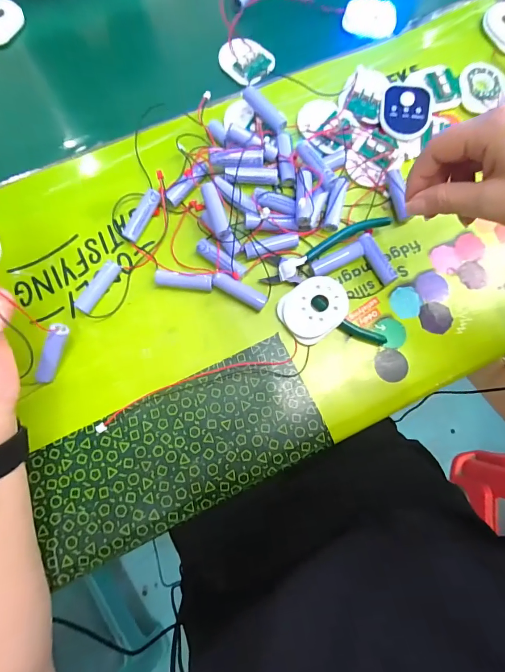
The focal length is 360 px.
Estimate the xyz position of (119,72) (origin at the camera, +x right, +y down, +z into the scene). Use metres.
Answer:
(-0.277, -0.549, 0.744)

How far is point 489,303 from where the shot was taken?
317mm

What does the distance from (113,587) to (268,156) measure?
984 mm

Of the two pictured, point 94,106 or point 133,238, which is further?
point 94,106

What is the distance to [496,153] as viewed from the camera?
0.20m

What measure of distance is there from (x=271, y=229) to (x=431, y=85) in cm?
23.9

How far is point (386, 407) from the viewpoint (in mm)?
305

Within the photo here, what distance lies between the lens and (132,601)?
89.0 cm

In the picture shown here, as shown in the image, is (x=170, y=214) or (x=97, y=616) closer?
(x=170, y=214)

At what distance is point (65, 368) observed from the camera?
0.31m

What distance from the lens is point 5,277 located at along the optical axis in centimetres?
32.1

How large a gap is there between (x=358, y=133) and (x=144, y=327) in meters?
0.28

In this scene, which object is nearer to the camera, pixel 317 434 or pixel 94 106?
pixel 317 434

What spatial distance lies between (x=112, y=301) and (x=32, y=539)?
187 millimetres

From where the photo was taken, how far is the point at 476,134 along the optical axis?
0.663 feet

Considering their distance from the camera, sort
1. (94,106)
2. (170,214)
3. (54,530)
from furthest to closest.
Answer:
(94,106) → (170,214) → (54,530)

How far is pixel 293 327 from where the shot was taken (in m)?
0.31

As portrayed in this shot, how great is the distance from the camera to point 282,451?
0.29m

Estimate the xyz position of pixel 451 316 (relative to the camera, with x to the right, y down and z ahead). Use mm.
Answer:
(177, -17, 317)

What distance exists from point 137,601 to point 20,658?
815 millimetres

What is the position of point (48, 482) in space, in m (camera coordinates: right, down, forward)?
(-0.163, 0.117, 0.289)

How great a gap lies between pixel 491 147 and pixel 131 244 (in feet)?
0.92

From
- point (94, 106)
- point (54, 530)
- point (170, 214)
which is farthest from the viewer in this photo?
point (94, 106)
